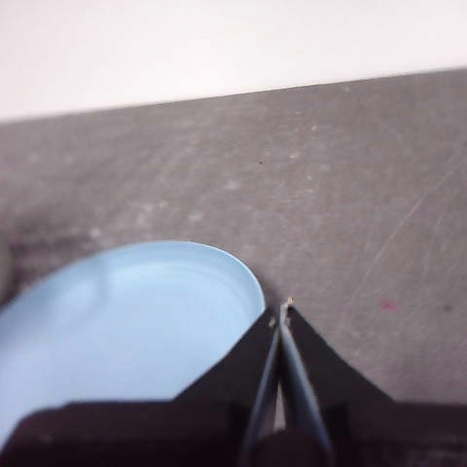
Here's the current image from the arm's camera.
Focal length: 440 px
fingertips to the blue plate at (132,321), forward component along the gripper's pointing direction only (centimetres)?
approximately 15.9 cm

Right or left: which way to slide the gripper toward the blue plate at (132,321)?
left

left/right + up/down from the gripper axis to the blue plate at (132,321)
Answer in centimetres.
left 10.7 cm, down 10.4 cm

